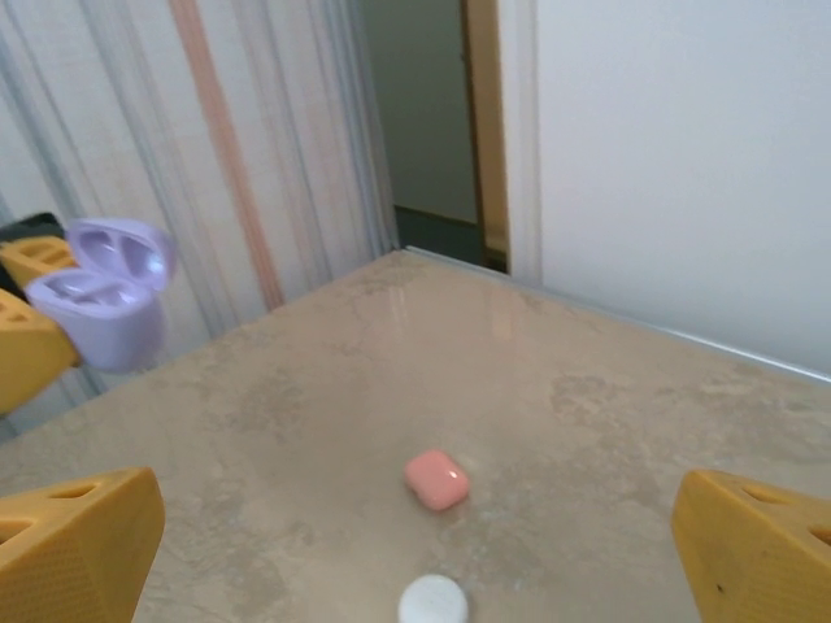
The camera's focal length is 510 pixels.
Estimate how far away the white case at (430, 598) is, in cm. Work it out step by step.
Physical size ≈ 4.6 cm
Endpoints: (400, 598), (465, 598)
Size in the image = 465 - 400 = 65 px
Depth = focal length × physical size / size in the image = 510 × 4.6 / 65 = 36.1 cm
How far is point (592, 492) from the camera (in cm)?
44.1
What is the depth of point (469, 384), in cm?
59.2
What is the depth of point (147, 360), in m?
0.174
